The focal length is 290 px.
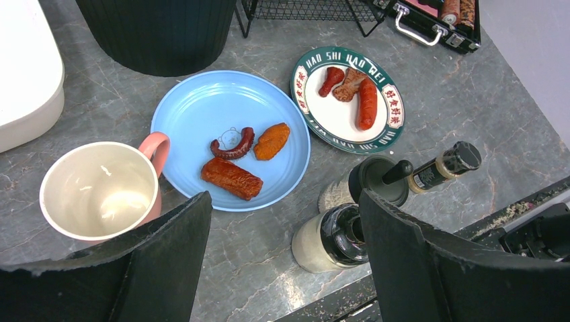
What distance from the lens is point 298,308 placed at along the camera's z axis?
0.34m

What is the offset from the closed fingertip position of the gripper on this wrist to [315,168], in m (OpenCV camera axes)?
(0.039, -0.009, 0.266)

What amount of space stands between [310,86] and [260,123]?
0.374 feet

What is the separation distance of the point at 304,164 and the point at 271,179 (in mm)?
48

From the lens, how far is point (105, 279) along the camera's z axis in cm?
6.2

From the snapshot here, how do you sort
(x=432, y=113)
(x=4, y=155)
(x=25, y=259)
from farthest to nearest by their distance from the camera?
(x=432, y=113) > (x=4, y=155) > (x=25, y=259)

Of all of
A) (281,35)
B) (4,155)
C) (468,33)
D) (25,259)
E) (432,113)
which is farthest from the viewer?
(468,33)

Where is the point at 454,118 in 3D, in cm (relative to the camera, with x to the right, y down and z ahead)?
(31.6, -8.5, 55.4)

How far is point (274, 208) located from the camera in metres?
0.37

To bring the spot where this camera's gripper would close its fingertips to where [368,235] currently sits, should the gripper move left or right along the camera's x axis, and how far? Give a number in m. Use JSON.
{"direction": "right", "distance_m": 0.038}

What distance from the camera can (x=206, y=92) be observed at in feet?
1.29

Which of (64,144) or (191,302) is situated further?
(64,144)

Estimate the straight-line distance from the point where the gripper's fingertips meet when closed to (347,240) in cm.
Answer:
13.7

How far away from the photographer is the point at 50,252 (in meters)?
0.29

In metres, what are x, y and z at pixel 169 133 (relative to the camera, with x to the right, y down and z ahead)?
(-0.149, -0.036, 0.359)

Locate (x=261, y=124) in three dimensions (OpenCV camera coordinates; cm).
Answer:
(-4.0, -5.4, 40.9)

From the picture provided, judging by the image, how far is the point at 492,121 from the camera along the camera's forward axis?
0.59 m

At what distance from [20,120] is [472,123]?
0.67 metres

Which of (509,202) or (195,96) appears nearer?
(195,96)

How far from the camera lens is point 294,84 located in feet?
1.43

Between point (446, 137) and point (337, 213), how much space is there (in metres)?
0.36

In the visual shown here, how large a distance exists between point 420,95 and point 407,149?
5.21 inches

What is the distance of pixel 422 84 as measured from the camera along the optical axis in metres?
0.56

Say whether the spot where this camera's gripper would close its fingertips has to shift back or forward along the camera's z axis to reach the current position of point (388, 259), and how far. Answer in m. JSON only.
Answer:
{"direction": "back", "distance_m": 0.042}

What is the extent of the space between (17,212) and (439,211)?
536mm

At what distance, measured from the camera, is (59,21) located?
384 millimetres

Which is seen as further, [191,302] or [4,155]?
[4,155]
